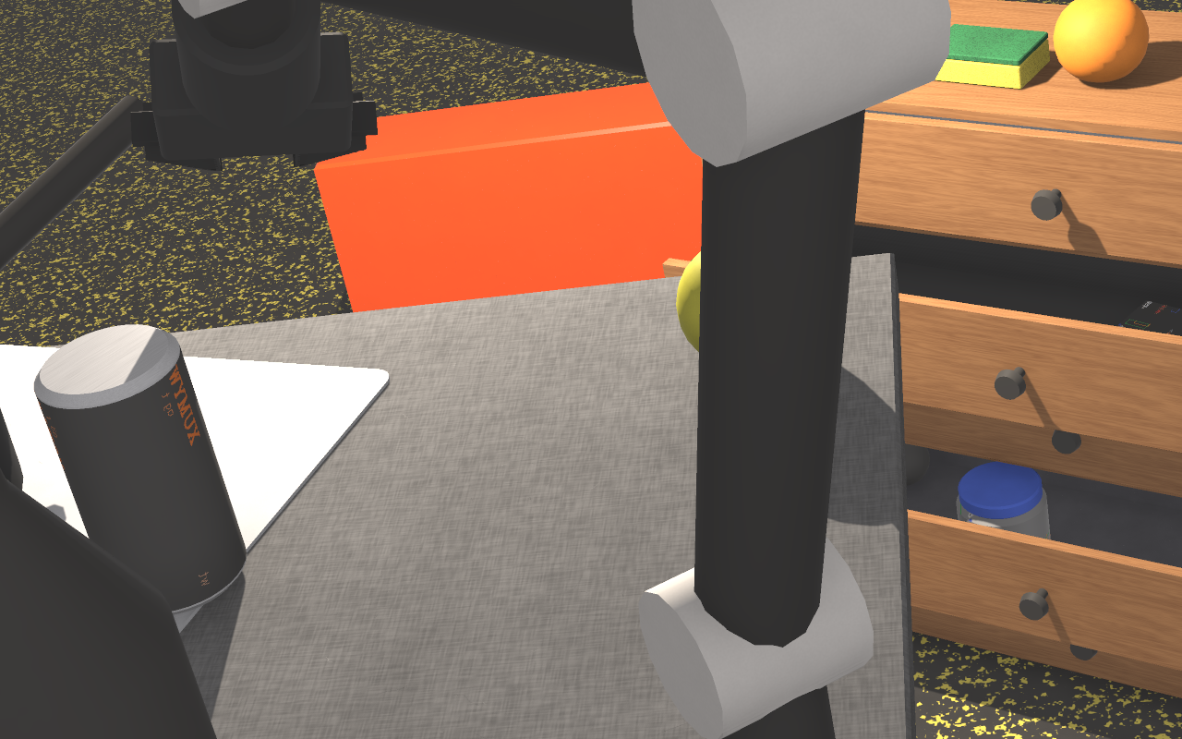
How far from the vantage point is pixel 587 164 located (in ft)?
8.23

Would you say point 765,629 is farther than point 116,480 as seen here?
No

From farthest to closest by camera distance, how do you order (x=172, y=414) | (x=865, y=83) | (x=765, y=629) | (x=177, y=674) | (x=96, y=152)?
(x=96, y=152) > (x=172, y=414) > (x=765, y=629) > (x=177, y=674) > (x=865, y=83)

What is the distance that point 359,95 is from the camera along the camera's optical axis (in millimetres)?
1039

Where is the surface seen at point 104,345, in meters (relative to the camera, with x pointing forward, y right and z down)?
(0.968, -0.218, -0.011)

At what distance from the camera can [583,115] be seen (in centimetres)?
253.3

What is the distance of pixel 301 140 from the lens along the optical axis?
100.3cm

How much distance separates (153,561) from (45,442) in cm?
20.7

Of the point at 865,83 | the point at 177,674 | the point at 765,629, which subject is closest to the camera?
the point at 865,83

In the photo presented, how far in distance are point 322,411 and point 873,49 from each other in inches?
26.11

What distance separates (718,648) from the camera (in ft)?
2.21

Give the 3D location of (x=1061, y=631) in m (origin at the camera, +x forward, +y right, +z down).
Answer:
(2.055, 0.447, 0.248)

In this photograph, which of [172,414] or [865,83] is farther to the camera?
[172,414]

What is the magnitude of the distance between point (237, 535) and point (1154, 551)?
135.8cm

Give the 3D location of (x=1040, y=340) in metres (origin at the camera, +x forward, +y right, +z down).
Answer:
(1.882, 0.391, -0.025)

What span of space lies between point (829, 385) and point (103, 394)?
0.43m

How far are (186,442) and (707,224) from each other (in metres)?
0.46

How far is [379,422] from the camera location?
111.1 centimetres

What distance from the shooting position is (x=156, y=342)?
96.2cm

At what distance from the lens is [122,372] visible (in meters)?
0.94

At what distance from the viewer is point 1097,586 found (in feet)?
6.56

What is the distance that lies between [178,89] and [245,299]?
2352 millimetres
